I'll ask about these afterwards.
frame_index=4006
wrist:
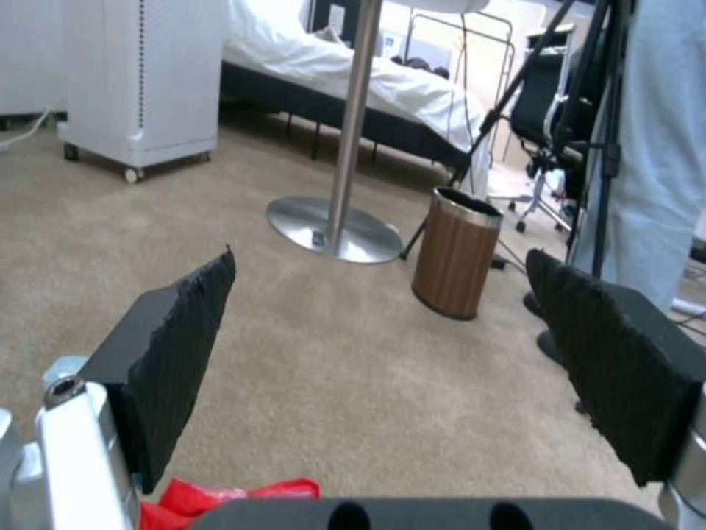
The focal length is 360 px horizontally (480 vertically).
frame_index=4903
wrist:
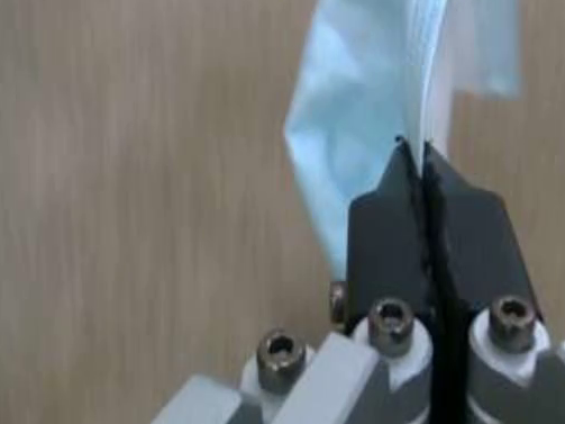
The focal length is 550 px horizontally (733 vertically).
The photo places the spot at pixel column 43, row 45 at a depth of 37.3 cm.
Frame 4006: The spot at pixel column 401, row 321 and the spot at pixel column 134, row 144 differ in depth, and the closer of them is the spot at pixel column 401, row 321.
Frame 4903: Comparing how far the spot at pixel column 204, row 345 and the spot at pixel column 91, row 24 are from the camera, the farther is the spot at pixel column 91, row 24.
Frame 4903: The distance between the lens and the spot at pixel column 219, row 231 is 25.6 cm.
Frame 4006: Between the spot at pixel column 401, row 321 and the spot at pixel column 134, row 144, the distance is 103.1 cm.
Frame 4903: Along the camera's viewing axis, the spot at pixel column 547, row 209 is 22.7 cm out.
